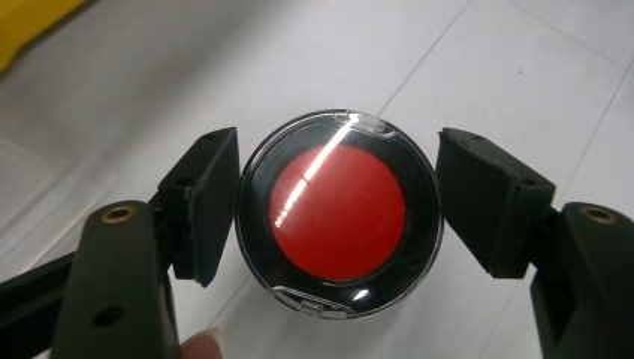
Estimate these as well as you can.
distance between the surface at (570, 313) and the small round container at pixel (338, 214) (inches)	2.1
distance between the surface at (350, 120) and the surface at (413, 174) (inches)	0.9
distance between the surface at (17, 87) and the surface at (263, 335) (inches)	6.3
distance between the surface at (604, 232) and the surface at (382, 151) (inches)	2.0
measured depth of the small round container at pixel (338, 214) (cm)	8.7
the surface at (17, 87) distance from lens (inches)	5.9
